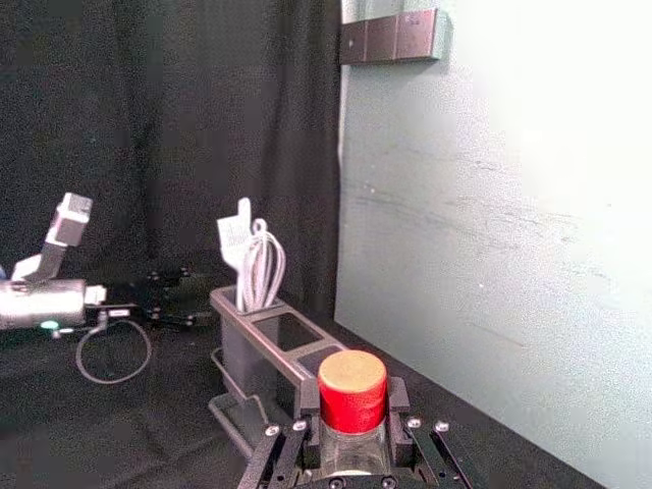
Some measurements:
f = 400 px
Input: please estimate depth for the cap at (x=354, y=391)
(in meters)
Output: 0.137 m
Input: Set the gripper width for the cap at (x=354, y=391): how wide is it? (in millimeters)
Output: 24 mm
